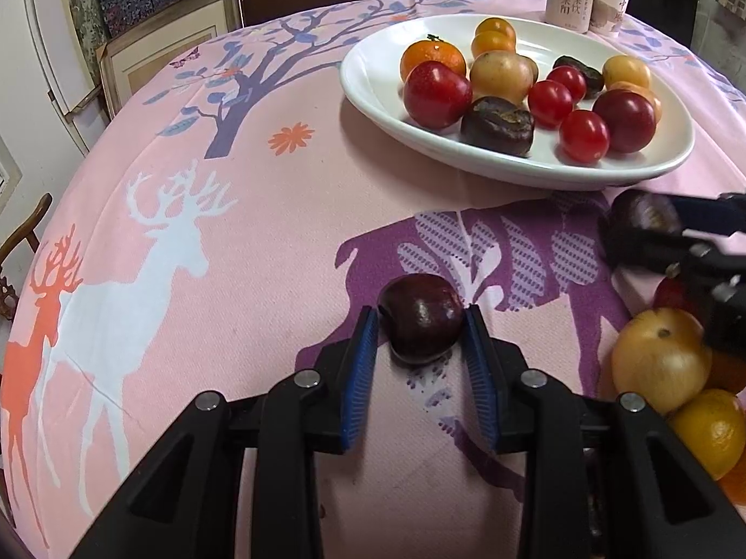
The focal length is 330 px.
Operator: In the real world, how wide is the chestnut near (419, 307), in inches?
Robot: 1.1in
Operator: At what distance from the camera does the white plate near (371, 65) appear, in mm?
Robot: 223mm
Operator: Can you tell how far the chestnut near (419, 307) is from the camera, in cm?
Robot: 11.1cm
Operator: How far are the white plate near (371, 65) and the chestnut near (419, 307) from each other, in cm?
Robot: 19.1cm
